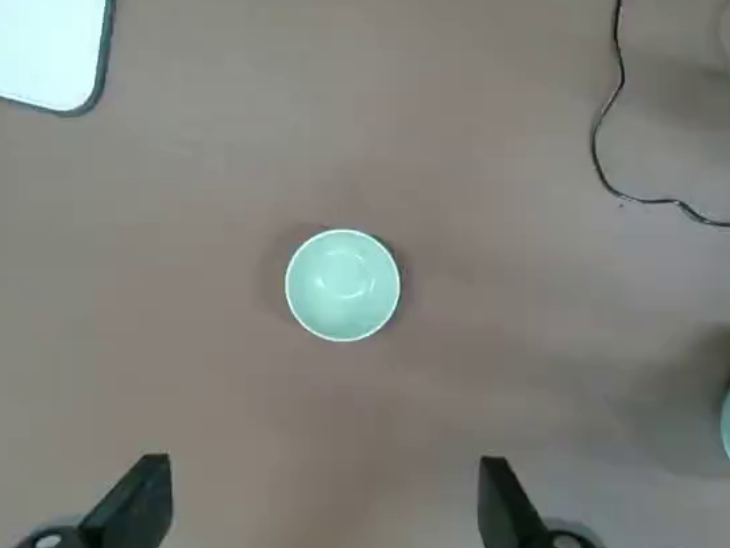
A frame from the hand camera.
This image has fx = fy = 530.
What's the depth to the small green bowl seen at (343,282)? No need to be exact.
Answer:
I'd say 60 cm.
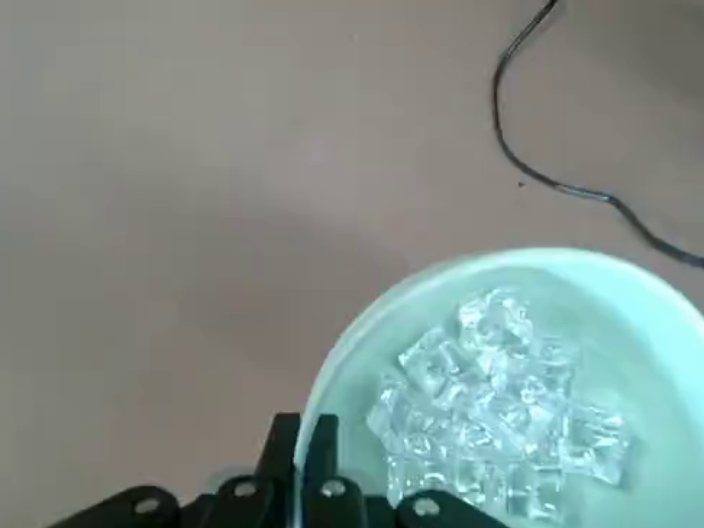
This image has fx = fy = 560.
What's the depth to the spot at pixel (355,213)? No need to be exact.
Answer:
I'd say 43 cm.
